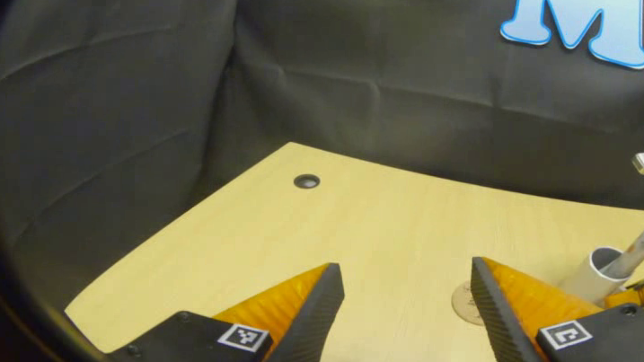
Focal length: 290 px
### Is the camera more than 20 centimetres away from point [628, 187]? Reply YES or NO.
YES.

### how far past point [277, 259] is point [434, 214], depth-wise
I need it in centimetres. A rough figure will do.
~10 centimetres.

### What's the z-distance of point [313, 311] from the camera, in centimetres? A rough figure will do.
~11 centimetres.

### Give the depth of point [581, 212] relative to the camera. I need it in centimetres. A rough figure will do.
~47 centimetres.

